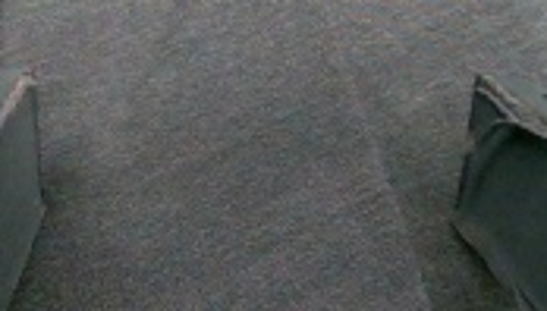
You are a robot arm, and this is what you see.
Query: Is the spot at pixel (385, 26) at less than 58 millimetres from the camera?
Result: No.
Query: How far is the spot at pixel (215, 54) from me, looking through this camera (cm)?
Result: 11.6 centimetres.
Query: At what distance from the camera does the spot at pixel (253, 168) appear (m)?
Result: 0.108 metres.
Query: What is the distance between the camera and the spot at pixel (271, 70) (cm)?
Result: 11.6 centimetres.
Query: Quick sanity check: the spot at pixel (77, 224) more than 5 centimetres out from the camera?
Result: Yes.
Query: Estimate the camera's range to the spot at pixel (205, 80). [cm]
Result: 11.4 centimetres.
